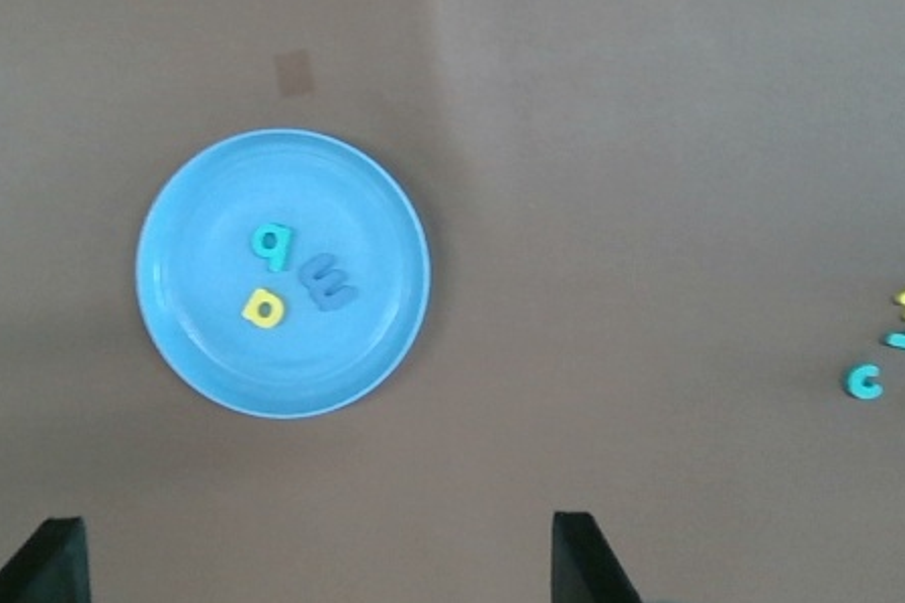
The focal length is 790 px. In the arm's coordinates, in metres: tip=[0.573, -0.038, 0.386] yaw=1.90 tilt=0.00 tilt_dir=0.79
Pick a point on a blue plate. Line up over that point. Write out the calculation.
Blue plate: pixel (207, 349)
Spot straight below the gripper: (358, 272)
Offset right in the image ~ -0.106 m
Offset up in the image ~ -0.051 m
Image right, in the arm's axes = (cos(yaw), sin(yaw)) = (cos(1.90), sin(1.90)) = (-0.323, 0.946)
Image up, in the arm's axes = (-sin(yaw), cos(yaw)) = (-0.946, -0.323)
Move = offset right * image right + offset up * image up = -0.106 * (-0.323, 0.946) + (-0.051) * (-0.946, -0.323) = (0.082, -0.084) m
New position = tip + move = (0.573, -0.038) + (0.082, -0.084) = (0.655, -0.122) m
Length of the move = sqrt(0.082**2 + (-0.084)**2) = 0.117 m
Lined up already (within 0.02 m)? 0.117 >= 0.02, so no
